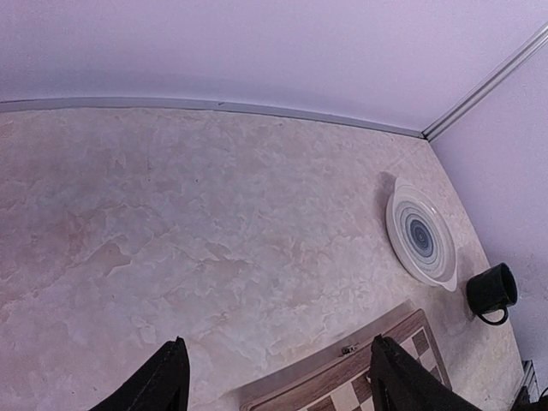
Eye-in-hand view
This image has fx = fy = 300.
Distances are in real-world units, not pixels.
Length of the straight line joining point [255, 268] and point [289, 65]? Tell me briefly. 0.304 m or so.
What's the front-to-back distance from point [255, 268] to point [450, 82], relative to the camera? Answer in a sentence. The gap is 0.279 m.
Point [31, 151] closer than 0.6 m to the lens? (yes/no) Yes.
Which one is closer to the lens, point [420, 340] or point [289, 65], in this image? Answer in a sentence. Pretty sure it's point [420, 340].
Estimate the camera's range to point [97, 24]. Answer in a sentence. The depth is 0.254 m.
